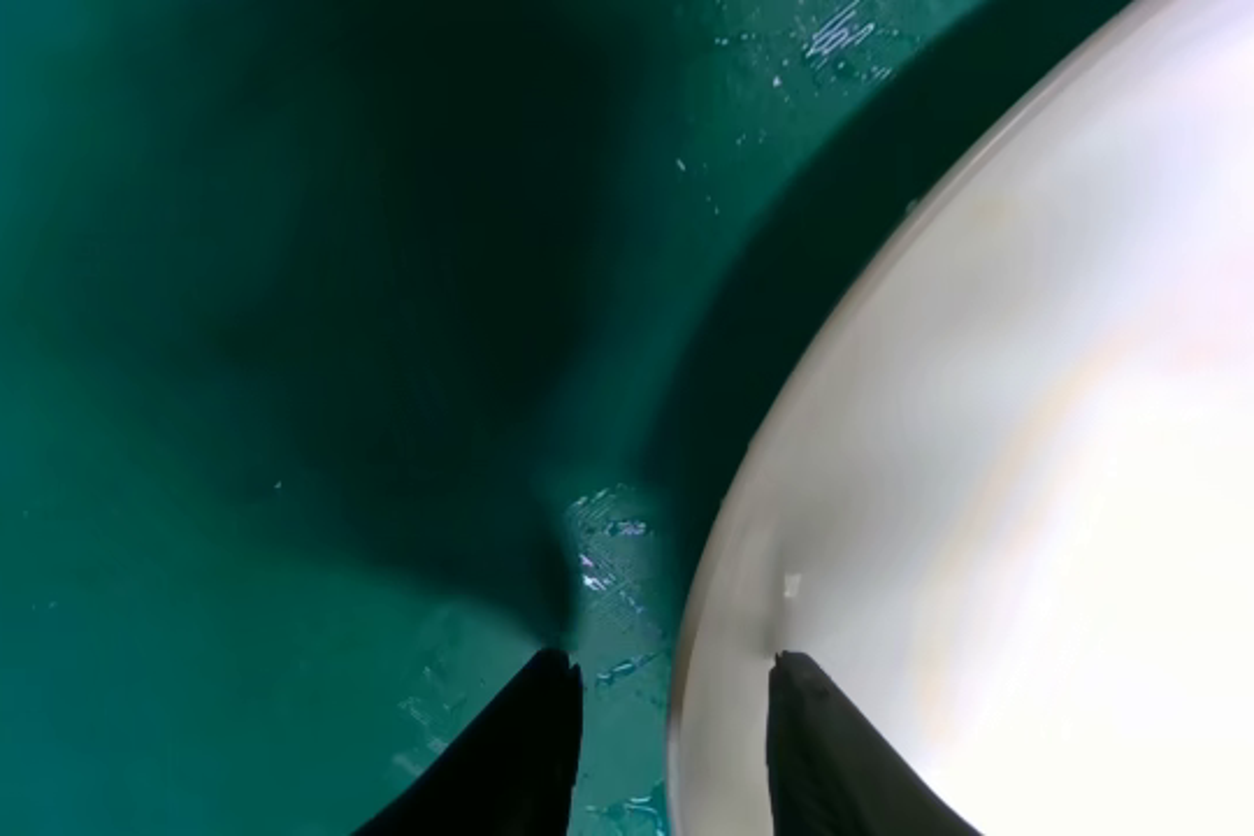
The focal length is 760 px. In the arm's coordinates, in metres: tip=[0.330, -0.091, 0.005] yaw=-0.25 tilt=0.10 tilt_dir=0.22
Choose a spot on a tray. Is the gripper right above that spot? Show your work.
Tray: at (1090, 465)
Spot straight below the gripper: (663, 652)
Error right in the picture ≈ 0.054 m
Error up in the picture ≈ 0.026 m
Picture right, in the arm's axes = (cos(yaw), sin(yaw)) = (cos(-0.25), sin(-0.25)) = (0.969, -0.247)
Picture up, in the arm's axes = (-sin(yaw), cos(yaw)) = (0.247, 0.969)
Move = error right × picture right + error up × picture up = 0.054 × (0.969, -0.247) + 0.026 × (0.247, 0.969) = (0.059, 0.012) m
Target = tip + move = (0.330, -0.091) + (0.059, 0.012) = (0.389, -0.079) m
Distance to move = √(0.059² + 0.012²) = 0.060 m
Lined up (within 0.02 m)? 0.060 ≥ 0.02, so no
